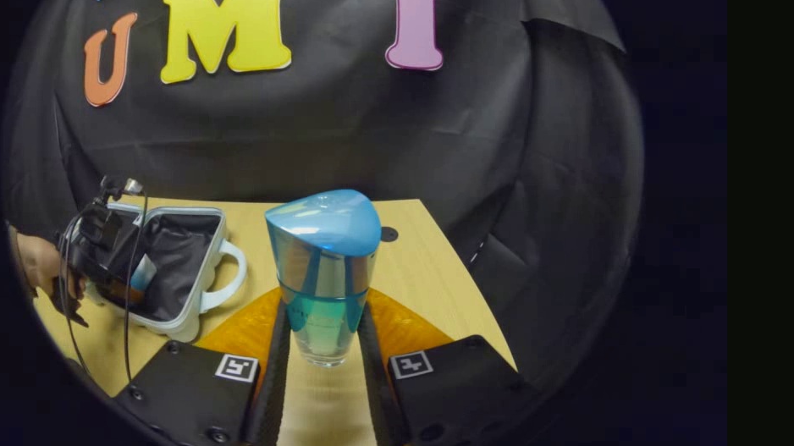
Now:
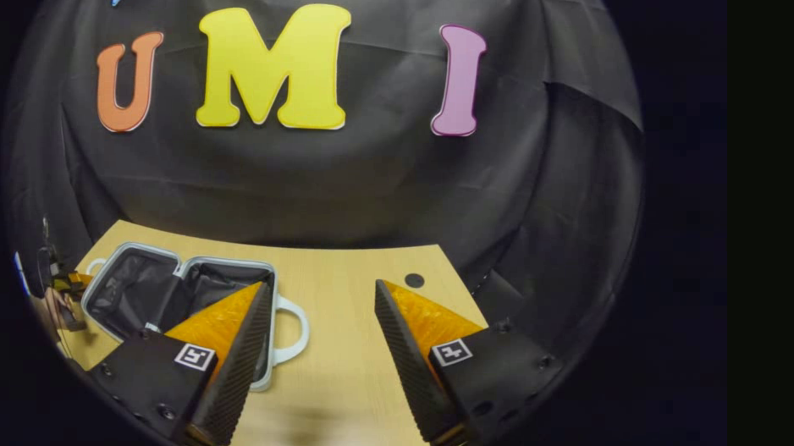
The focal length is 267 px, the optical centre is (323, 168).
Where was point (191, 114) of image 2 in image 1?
[157, 75]
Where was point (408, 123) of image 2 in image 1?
[359, 56]
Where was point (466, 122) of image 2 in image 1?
[430, 55]
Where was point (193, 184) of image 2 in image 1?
[160, 142]
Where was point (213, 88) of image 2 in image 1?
[174, 48]
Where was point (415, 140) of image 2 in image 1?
[369, 73]
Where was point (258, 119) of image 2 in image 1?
[211, 68]
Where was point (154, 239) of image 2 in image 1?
[128, 201]
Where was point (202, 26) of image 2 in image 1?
out of view
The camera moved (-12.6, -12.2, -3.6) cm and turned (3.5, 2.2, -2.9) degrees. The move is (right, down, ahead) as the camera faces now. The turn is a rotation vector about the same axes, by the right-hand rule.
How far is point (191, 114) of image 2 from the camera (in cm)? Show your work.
In image 1: (157, 75)
Lens distortion: too large to triangulate
Depth by eye: about 63.2 cm
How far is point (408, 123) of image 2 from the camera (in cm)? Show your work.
In image 1: (359, 56)
Lens distortion: too large to triangulate
Depth by eye: about 59.6 cm
